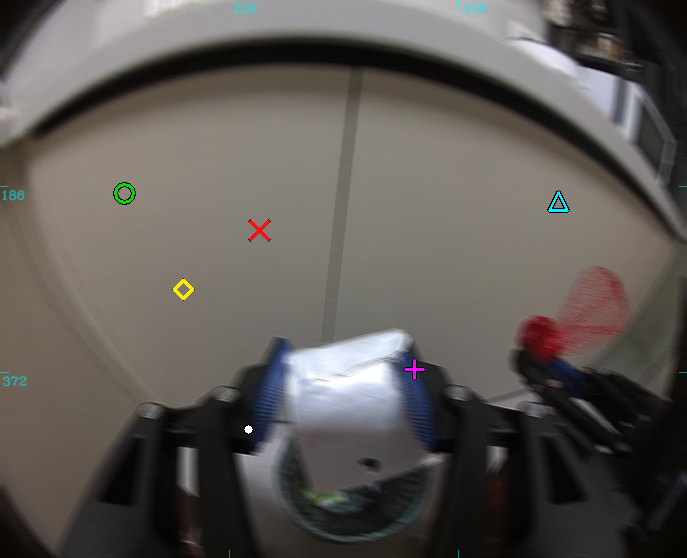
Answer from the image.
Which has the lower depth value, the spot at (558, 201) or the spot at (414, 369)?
Of the spot at (558, 201) and the spot at (414, 369), nearest the camera position is the spot at (414, 369).

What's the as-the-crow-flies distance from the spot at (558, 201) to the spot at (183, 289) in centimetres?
The spot at (558, 201) and the spot at (183, 289) sit about 45.9 cm from each other.

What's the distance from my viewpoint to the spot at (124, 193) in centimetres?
From the viewpoint of this photo, the spot at (124, 193) is 18.5 cm away.

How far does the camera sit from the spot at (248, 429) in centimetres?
The distance from the camera to the spot at (248, 429) is 6.2 cm.

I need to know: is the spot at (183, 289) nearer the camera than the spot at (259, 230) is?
no

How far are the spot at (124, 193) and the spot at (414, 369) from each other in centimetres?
distance from the spot at (124, 193) to the spot at (414, 369) is roughly 28.6 cm

